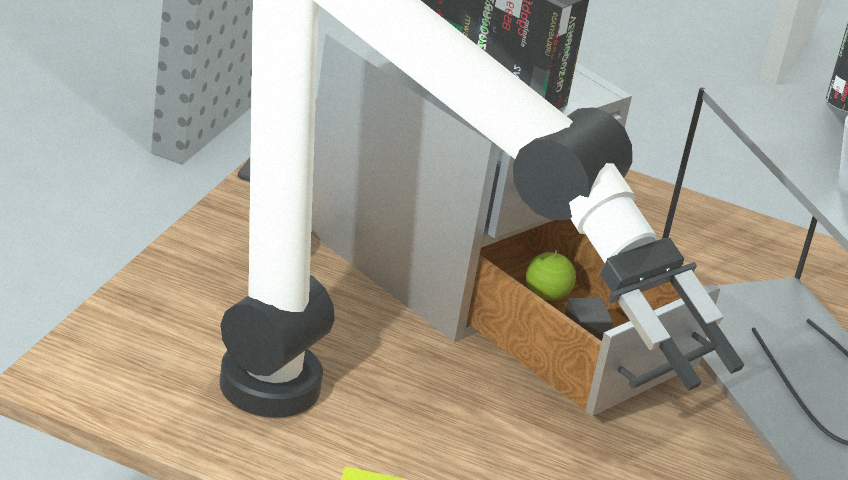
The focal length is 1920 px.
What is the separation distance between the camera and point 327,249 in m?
2.58

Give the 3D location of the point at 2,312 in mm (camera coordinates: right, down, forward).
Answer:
(-808, 139, 3671)

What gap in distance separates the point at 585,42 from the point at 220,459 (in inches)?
119.30

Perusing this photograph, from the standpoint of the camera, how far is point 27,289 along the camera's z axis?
3746 millimetres

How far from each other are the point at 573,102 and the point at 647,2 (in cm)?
297.8

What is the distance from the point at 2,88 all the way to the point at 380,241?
2.13m

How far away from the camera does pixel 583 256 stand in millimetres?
2532

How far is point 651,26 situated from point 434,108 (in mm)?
2929

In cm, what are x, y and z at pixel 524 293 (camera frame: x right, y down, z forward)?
(12.3, 6.6, 235.1)

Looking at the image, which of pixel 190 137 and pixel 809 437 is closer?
pixel 809 437

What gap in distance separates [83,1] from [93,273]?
3.981 feet

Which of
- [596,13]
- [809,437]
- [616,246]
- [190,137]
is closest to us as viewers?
[616,246]

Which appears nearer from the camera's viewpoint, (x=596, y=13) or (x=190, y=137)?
(x=190, y=137)

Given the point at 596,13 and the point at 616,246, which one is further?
the point at 596,13

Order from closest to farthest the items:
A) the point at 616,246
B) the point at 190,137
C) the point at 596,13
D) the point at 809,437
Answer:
the point at 616,246, the point at 809,437, the point at 190,137, the point at 596,13

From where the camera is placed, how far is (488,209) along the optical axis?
2358 mm

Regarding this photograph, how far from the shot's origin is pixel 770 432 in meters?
2.35

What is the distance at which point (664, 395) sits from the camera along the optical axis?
7.892 feet

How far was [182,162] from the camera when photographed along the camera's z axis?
4216mm

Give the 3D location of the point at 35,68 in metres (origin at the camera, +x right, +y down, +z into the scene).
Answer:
(-0.911, -0.402, 4.493)

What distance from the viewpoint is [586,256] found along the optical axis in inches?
99.50

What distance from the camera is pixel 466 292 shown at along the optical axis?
239.9 cm

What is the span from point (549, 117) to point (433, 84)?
0.13m
